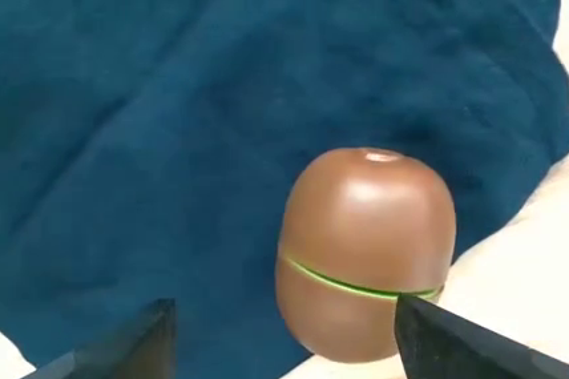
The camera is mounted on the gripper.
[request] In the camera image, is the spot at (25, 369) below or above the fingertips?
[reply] below
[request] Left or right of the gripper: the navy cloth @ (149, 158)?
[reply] left
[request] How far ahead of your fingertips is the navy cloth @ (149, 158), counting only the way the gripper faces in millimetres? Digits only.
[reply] 55
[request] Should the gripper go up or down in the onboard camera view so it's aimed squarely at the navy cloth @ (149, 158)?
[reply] up
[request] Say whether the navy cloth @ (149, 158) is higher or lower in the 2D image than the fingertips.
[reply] higher
